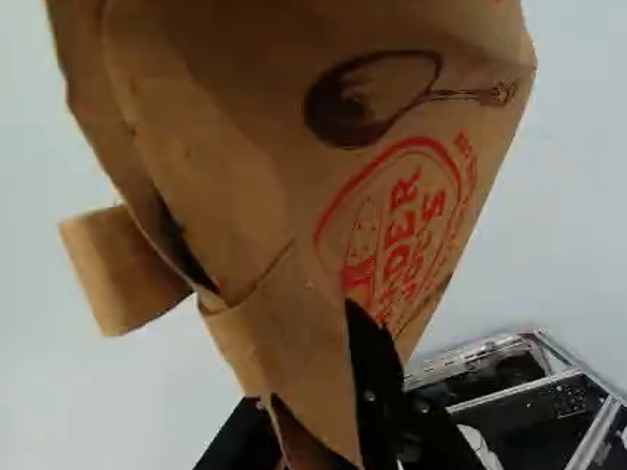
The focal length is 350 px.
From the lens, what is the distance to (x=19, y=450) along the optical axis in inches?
48.53

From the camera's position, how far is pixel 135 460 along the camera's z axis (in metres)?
1.105

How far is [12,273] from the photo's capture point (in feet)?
4.005

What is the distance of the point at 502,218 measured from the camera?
31.93 inches

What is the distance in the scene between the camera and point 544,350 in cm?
69.8

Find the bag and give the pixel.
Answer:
(256,82)

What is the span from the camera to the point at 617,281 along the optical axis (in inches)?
29.17

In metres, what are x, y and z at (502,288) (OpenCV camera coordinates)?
(0.461, 0.128, 0.809)

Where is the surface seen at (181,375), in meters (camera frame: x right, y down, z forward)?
(-0.391, 0.419, 1.057)

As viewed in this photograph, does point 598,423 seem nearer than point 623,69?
Yes

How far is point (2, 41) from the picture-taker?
4.007ft

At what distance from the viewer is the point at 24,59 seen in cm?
119.7

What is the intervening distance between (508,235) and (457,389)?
382 mm

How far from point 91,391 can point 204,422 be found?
1.330 ft

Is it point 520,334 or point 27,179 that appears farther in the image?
point 27,179

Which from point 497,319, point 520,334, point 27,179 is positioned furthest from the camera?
point 27,179

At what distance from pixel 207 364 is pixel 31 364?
65.7cm

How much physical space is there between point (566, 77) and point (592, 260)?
428mm
